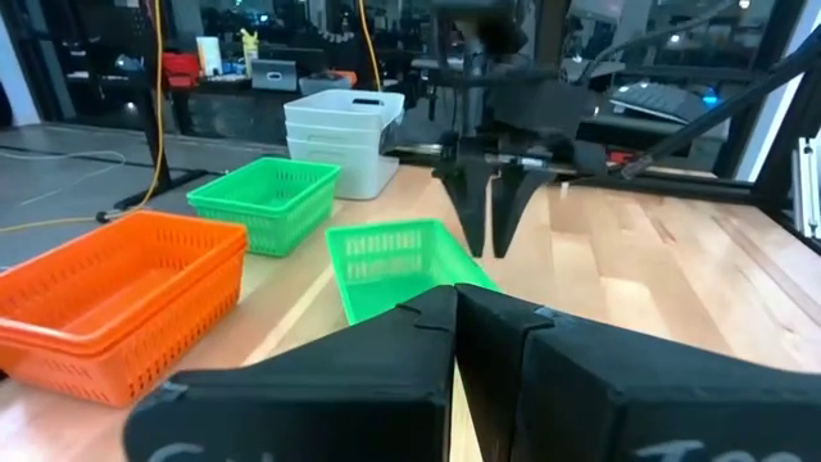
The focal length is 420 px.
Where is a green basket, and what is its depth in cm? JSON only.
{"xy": [272, 196], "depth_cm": 58.0}
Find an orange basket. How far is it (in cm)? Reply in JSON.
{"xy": [112, 302], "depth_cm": 36.5}
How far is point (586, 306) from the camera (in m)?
0.431
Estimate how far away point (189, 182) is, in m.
2.854
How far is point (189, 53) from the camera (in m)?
2.324
